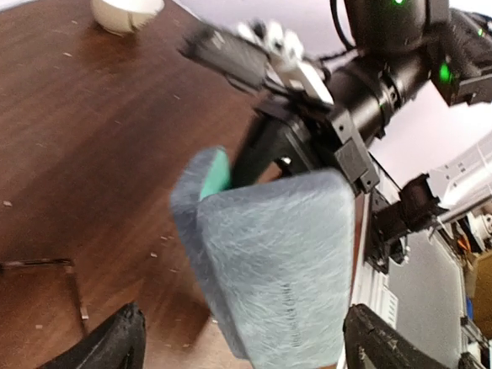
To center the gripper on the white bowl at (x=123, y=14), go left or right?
Left, as far as I can tell.
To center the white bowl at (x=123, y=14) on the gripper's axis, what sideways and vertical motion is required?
Move the gripper 17.5 centimetres left and 15.7 centimetres up.
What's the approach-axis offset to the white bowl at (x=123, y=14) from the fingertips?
Approximately 33.7 centimetres.
